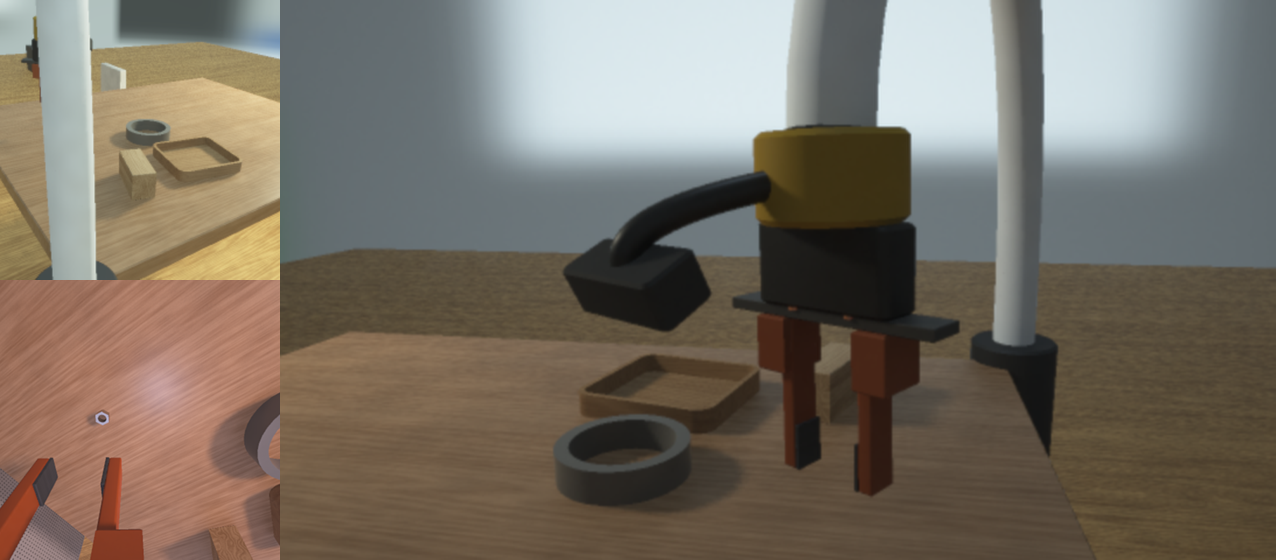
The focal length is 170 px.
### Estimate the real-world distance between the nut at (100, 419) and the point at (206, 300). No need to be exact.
137 mm

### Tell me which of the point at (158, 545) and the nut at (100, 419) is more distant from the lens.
The point at (158, 545)

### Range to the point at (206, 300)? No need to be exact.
137 mm

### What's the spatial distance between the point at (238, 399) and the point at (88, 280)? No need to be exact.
164 mm

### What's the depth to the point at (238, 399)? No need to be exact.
172 mm

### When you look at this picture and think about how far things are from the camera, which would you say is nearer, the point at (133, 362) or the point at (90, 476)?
The point at (133, 362)

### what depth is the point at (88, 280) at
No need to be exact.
130 mm

